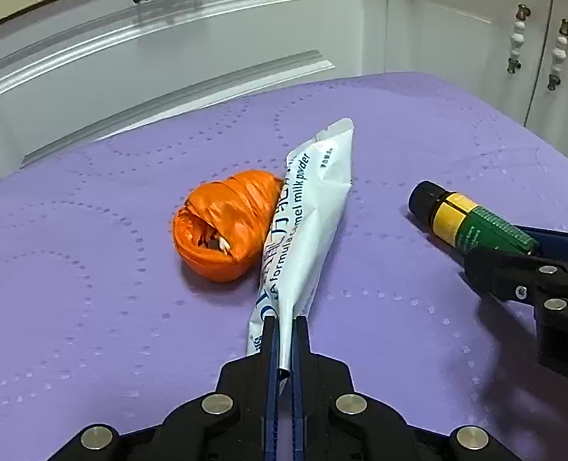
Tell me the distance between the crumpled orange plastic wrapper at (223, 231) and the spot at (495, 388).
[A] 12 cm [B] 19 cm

[A] 12 cm

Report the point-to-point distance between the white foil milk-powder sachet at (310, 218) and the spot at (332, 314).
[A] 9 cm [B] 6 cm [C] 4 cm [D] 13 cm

[C] 4 cm

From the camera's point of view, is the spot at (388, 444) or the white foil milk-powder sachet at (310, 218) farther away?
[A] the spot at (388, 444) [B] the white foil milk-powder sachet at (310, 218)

[B] the white foil milk-powder sachet at (310, 218)

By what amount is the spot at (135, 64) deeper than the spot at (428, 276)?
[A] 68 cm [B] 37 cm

[B] 37 cm

